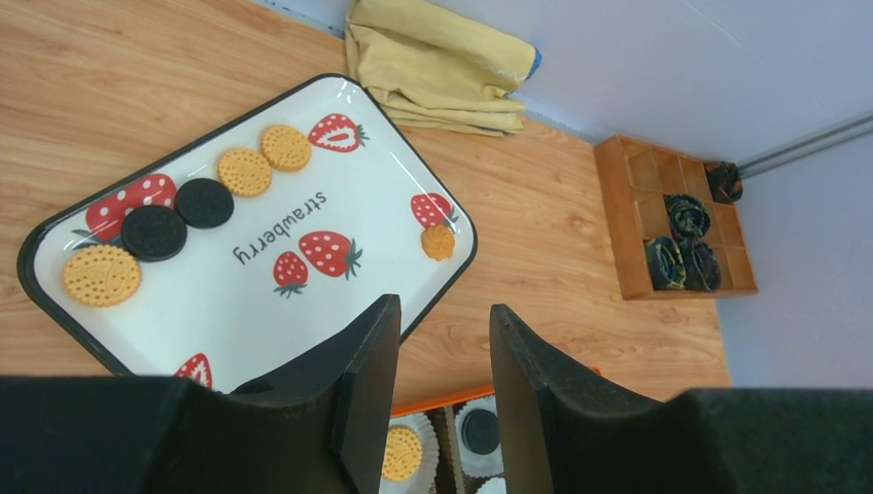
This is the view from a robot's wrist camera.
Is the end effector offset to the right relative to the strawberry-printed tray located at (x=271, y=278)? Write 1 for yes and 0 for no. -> 1
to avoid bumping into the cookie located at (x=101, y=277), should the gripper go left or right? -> right
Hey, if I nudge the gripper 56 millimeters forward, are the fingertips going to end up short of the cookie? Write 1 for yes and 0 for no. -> 1
